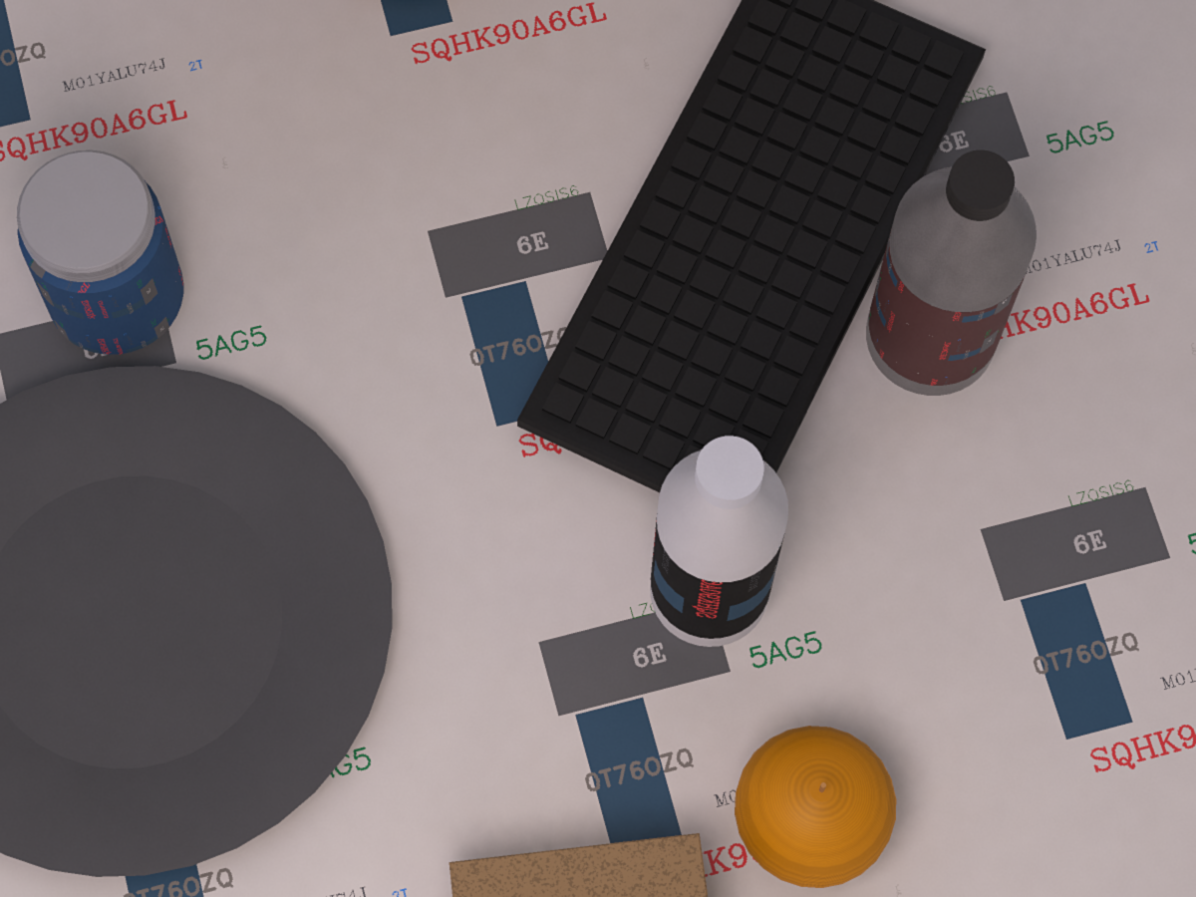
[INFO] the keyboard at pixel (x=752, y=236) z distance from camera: 147 cm.
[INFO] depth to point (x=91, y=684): 140 cm.
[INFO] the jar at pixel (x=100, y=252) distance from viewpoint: 137 cm.
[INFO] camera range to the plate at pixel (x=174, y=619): 141 cm.
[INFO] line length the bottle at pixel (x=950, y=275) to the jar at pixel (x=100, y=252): 41 cm.
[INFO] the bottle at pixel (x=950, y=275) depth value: 133 cm.
